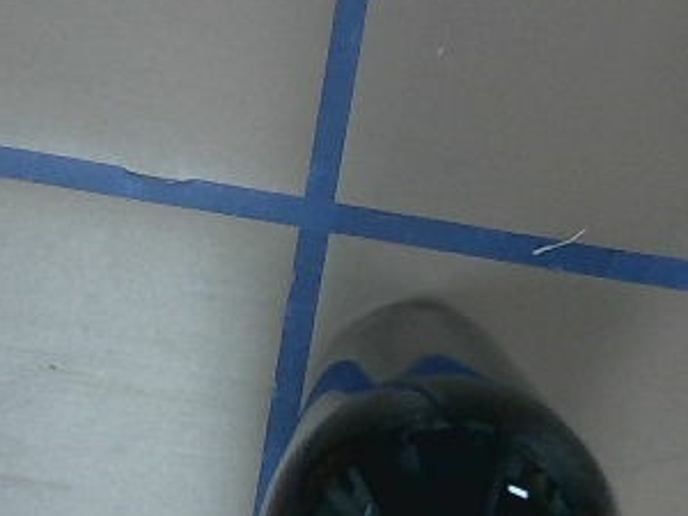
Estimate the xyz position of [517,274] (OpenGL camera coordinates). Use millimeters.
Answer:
(57, -5, -350)

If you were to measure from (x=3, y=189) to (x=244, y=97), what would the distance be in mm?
85

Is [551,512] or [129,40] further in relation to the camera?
[129,40]

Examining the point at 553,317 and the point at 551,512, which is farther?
the point at 553,317

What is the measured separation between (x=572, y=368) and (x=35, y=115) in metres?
0.19

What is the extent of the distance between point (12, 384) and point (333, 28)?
15.9 centimetres

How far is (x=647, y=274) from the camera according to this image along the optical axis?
34.8 cm

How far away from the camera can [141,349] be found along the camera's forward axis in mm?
356

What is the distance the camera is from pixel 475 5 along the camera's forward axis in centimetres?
34.3

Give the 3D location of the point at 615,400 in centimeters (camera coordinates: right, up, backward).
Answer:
(9.1, -4.8, -35.2)

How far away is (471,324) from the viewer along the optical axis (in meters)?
0.35

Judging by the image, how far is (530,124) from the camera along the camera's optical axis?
0.34 meters

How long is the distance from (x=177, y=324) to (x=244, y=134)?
0.219 ft

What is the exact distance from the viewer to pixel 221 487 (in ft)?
1.18

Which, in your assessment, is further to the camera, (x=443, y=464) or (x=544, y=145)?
(x=544, y=145)

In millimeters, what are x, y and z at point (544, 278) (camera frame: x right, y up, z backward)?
(66, -7, -349)

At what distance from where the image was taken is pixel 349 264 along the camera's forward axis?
351mm

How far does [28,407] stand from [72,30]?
4.91 inches

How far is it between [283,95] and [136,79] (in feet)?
0.16

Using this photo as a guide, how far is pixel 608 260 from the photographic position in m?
0.35

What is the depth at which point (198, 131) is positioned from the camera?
34.9 centimetres
